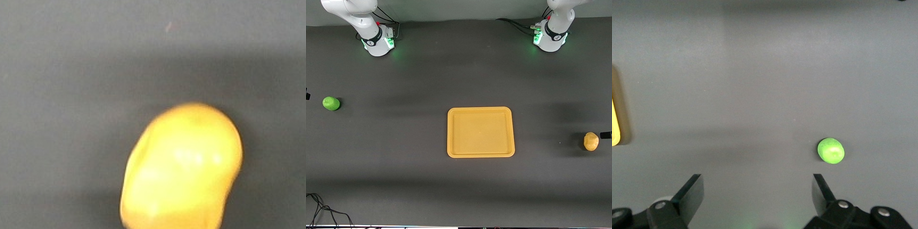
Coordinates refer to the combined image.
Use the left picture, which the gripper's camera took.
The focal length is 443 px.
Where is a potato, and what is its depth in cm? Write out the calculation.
Pixel: (182, 179)
Edges: (128, 162), (228, 197)
Span in the image = sqrt((228 - 128)^2 + (197 - 162)^2) = 106 px
Actual span: about 5.9 cm
Distance = focal length * actual span / span in the image = 443 * 5.9 / 106 = 24.7 cm
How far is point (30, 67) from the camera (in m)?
0.258
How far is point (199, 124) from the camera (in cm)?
23.4
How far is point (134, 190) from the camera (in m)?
0.243
